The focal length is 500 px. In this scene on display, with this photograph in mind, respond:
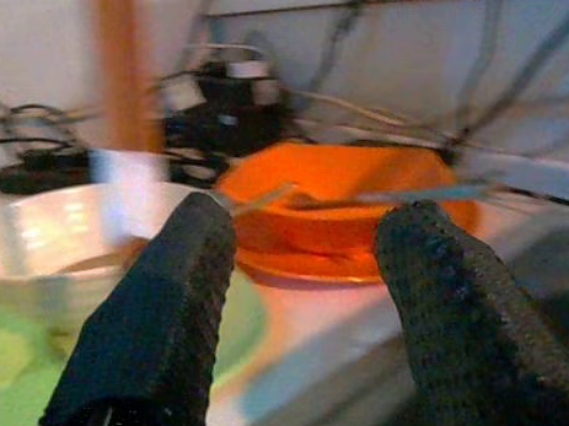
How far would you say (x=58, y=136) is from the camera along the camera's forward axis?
698 mm

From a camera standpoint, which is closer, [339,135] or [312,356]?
[312,356]

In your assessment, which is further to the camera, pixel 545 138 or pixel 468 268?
pixel 545 138

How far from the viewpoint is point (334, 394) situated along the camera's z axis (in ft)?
0.812

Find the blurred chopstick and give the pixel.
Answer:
(117,64)

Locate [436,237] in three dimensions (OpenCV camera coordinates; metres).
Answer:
(0.026, 0.004, 0.085)

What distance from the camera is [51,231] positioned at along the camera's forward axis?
34.1 centimetres

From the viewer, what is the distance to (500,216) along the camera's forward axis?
428 mm

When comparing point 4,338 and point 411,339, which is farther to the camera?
point 4,338

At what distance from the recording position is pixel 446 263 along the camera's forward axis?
0.079 m

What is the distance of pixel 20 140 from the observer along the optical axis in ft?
2.145

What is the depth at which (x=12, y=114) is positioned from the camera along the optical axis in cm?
65.6

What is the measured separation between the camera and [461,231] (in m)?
0.087

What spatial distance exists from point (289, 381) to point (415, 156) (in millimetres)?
242

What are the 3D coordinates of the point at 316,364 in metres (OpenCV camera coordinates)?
(0.017, 0.080, 0.269)

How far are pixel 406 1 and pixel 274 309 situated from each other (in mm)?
378

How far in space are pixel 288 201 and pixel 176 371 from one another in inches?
14.71

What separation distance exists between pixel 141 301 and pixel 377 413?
202 millimetres
